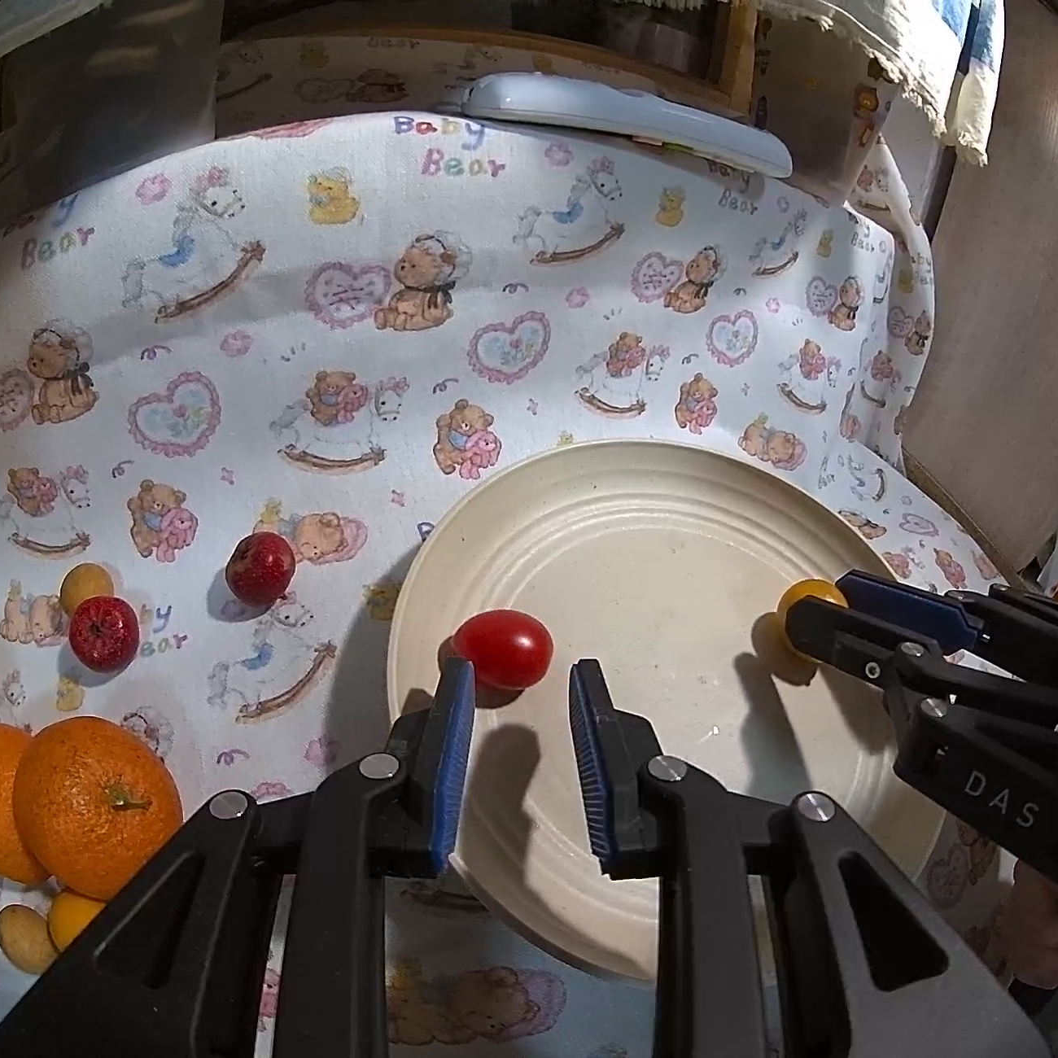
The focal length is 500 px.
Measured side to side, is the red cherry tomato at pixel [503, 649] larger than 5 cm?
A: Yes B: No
B
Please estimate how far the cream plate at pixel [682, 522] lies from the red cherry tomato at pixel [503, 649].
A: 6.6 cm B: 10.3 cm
B
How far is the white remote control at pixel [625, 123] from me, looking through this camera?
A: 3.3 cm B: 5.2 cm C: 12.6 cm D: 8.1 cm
C
